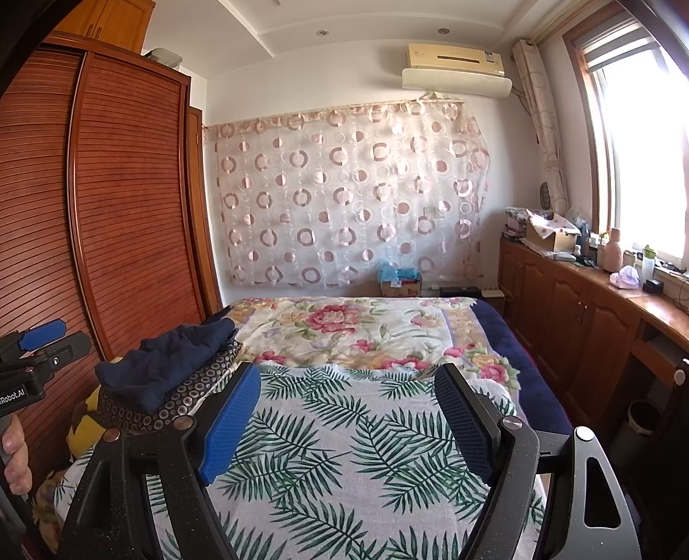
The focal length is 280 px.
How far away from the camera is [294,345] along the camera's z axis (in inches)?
42.83

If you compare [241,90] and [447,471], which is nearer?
[447,471]

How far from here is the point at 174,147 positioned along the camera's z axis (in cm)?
106.4

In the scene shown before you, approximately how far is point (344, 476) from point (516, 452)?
283 millimetres

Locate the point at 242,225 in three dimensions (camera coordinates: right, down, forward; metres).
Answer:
(-0.845, -0.457, 2.147)

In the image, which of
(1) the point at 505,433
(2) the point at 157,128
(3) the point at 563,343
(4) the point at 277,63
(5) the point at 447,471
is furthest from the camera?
(4) the point at 277,63

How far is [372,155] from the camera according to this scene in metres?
1.922

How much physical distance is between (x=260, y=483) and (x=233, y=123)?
2.452 m

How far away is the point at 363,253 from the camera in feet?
7.000

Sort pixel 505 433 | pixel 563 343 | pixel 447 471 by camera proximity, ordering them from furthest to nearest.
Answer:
pixel 563 343 > pixel 447 471 > pixel 505 433

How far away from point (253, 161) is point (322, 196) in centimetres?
65.2

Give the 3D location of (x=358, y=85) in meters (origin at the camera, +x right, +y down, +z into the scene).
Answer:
(0.107, -1.534, 1.786)

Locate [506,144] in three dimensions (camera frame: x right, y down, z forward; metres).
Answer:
(1.297, -1.115, 1.762)

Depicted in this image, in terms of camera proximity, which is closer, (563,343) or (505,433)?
(505,433)

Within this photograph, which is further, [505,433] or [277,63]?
[277,63]

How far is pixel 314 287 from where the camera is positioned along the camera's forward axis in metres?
2.236

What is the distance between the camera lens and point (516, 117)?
1674 millimetres

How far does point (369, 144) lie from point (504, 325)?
5.110 feet

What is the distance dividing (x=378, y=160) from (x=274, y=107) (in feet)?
3.200

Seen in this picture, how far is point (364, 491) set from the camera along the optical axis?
242mm

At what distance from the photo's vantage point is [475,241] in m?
1.988

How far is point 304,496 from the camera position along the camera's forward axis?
237mm

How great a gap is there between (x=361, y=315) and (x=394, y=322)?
17.6cm
